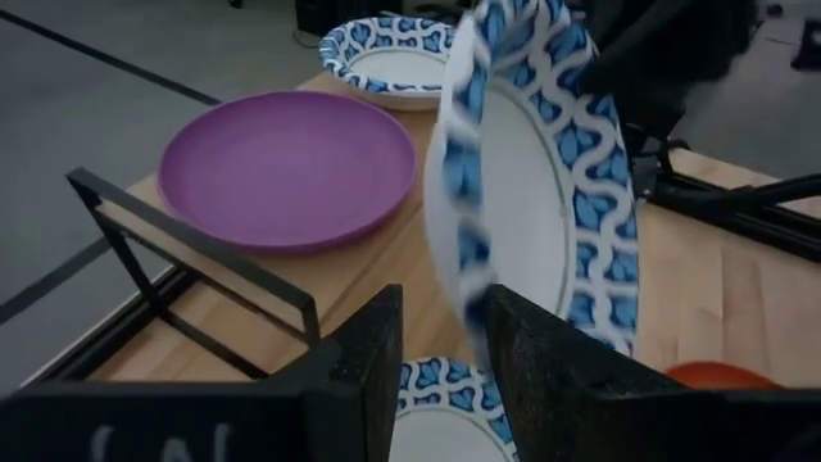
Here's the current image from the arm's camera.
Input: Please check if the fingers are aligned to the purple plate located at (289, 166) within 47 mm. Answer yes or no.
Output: no
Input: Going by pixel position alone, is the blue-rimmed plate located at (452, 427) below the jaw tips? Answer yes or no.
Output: yes
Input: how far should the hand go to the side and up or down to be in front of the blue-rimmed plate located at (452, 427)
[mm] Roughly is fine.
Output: 23 mm right, 223 mm down
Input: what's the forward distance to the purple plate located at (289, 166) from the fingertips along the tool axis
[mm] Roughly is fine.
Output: about 255 mm
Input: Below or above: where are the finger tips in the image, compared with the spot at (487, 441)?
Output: above
